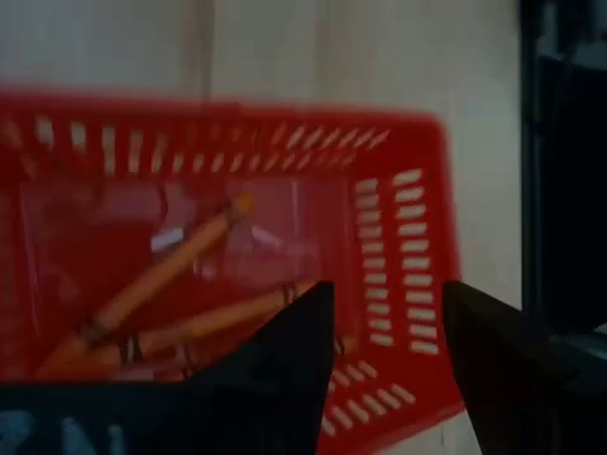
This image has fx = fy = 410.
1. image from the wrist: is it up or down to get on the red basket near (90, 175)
Up
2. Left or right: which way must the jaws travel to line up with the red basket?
Left
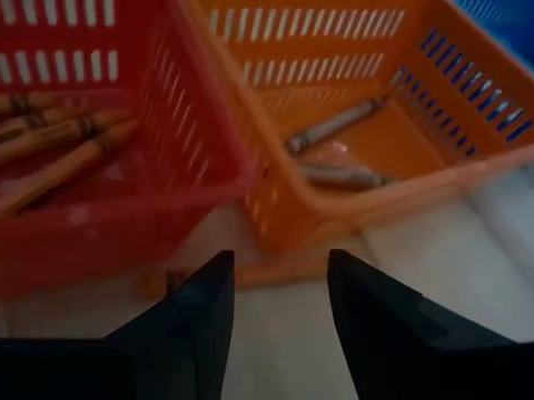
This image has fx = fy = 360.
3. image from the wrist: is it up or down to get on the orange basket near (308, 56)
Up
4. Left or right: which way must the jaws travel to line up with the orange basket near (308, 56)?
Right
